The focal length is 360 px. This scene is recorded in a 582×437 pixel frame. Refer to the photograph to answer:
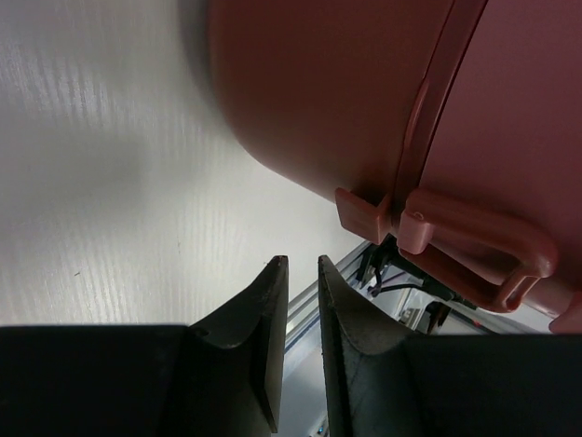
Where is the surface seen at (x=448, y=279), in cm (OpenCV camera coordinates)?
(5.1, 1.9, 11.6)

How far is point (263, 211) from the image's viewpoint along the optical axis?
0.235 meters

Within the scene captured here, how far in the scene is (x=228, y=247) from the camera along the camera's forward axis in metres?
0.223

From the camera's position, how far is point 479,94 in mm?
83

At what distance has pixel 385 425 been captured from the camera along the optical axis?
0.039 meters

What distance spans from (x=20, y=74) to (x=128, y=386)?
0.107 meters

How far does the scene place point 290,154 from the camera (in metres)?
0.135

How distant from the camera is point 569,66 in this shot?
7.3cm

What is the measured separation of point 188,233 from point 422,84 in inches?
5.35

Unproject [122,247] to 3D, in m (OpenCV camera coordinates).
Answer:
(-0.073, 0.012, 0.157)

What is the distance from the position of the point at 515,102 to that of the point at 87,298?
0.548 feet

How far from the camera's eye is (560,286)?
3.59 inches

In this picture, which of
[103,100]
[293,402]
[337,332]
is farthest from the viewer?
[293,402]

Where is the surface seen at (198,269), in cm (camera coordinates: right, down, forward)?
(-5.3, 2.9, 21.0)

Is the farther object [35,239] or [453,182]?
[35,239]

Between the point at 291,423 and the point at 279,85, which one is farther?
the point at 291,423

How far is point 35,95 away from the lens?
106 mm

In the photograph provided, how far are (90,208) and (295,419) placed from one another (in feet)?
1.870

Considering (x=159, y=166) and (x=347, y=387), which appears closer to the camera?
(x=347, y=387)

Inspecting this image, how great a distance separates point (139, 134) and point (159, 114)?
0.011 meters

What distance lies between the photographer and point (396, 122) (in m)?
0.099

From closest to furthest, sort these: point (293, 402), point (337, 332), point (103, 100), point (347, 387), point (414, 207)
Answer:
1. point (347, 387)
2. point (337, 332)
3. point (414, 207)
4. point (103, 100)
5. point (293, 402)

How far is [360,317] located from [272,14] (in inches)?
3.62
